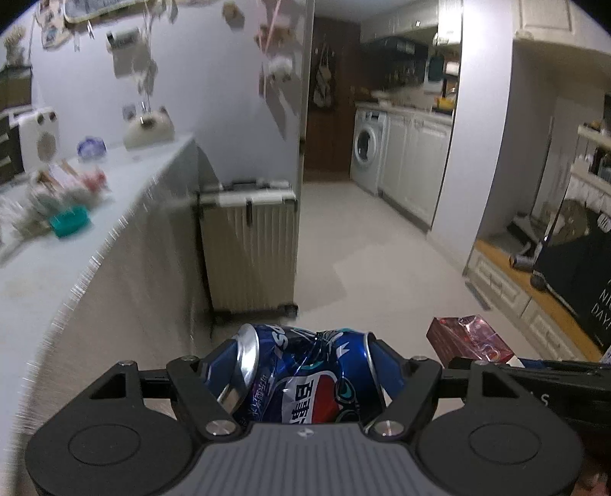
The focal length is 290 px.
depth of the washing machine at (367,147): 2618 millimetres
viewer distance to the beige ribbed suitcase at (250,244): 1004 millimetres
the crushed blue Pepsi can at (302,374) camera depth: 121 millimetres
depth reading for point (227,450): 52 millimetres
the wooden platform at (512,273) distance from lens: 1225 millimetres
